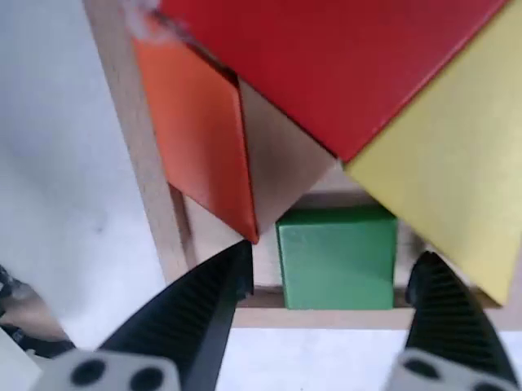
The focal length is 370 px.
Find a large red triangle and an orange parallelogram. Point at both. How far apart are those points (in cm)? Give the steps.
Large red triangle: pixel (342, 66), depth ≈ 9.7 cm
Orange parallelogram: pixel (200, 138), depth ≈ 11.1 cm
Gap across the image ≈ 4.3 cm
Depth gap = 11.1 - 9.7 = 1.4 cm
Distance = √(gap across the image² + depth gap²) = √(4.3² + 1.4²) = 4.5 cm
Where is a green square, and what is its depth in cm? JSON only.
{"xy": [336, 257], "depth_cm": 12.6}
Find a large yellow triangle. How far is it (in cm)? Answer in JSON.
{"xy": [440, 180], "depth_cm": 10.9}
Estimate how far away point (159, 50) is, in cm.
10.0
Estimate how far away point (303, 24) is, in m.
0.092
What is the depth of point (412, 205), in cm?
11.3
